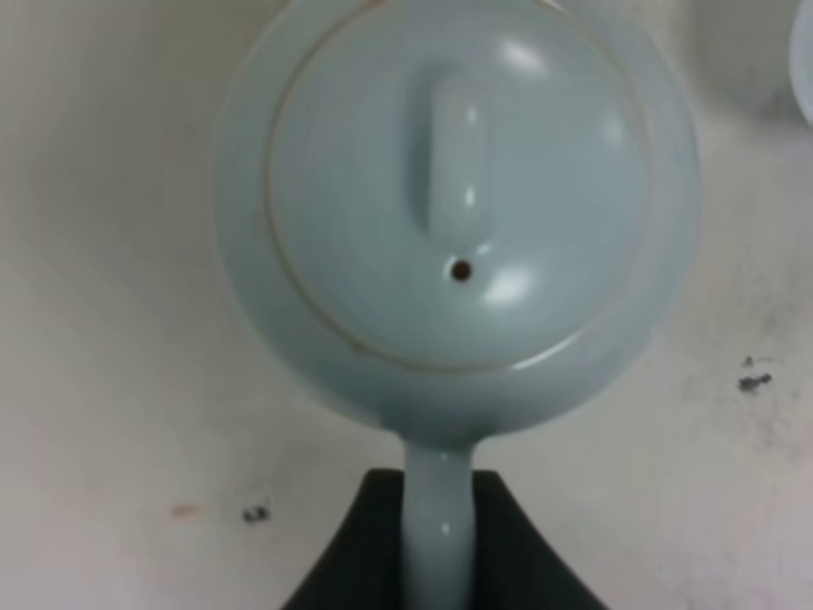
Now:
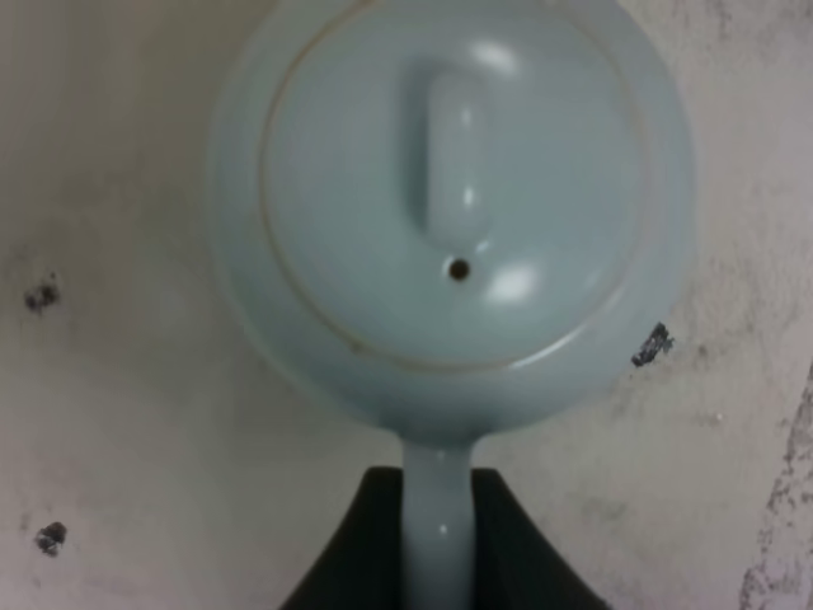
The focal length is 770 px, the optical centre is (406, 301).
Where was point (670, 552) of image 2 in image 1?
out of view
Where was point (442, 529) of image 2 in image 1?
moved
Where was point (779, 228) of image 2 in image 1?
[796, 576]
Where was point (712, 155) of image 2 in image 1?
[756, 521]
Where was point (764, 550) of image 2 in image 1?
out of view
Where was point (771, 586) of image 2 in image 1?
out of view
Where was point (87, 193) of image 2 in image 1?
[313, 456]
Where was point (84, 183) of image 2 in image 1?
[313, 449]
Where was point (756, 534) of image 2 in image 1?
out of view
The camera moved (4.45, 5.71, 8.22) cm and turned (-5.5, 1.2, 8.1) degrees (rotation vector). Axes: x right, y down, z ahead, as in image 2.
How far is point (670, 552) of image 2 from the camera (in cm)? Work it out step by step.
In image 1: out of view, so can't triangulate
Depth by eye ≈ 18.0 cm
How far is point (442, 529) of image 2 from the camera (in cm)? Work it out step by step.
In image 1: it moved, so can't triangulate
Depth by eye ≈ 9.6 cm
